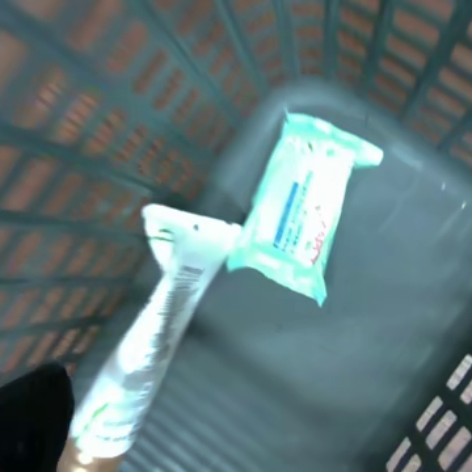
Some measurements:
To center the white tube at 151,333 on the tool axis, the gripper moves 0.092 meters to the left and 0.114 meters down.
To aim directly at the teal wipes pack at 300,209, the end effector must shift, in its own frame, down.
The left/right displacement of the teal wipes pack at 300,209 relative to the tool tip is 0.009 meters to the right.
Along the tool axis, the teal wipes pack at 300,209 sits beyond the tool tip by 0.210 meters.
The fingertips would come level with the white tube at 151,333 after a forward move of 0.159 meters.
